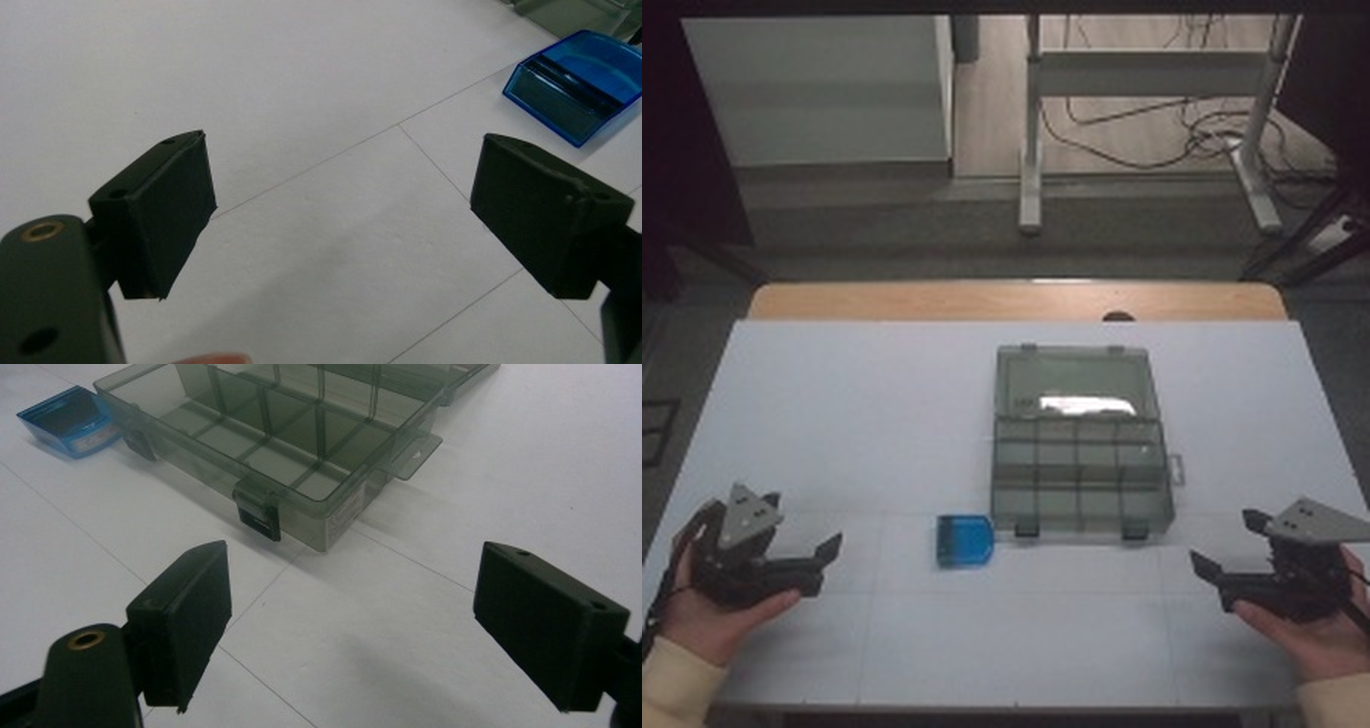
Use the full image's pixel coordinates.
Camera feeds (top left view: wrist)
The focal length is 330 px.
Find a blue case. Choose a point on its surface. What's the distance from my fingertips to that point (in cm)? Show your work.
Where the fingertips would meet: at (335, 168), depth ≈ 10.8 cm
Blue case: at (575, 84), depth ≈ 16.4 cm
Ahead = object depth − fingertip depth = 16.4 − 10.8 = 5.6 cm
Right of the fingertips ≈ 12.4 cm
Down from the fingertips ≈ -4.5 cm
Total distance = √(ahead² + right² + down²) = √(5.6² + 12.4² + (-4.5)²) = 14.3 cm
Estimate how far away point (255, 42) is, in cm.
22.9
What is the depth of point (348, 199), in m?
0.16
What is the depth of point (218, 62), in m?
0.22
